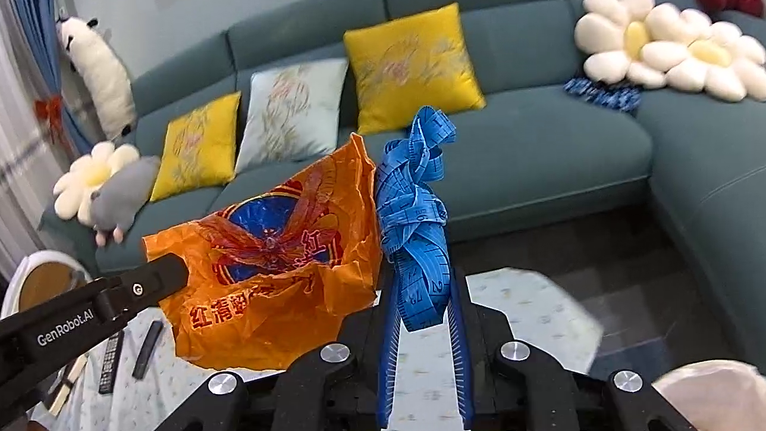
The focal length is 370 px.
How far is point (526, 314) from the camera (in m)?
0.512
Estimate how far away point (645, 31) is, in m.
1.139
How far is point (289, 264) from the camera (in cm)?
15.4
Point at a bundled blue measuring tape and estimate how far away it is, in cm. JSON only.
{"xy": [411, 214], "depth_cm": 11.8}
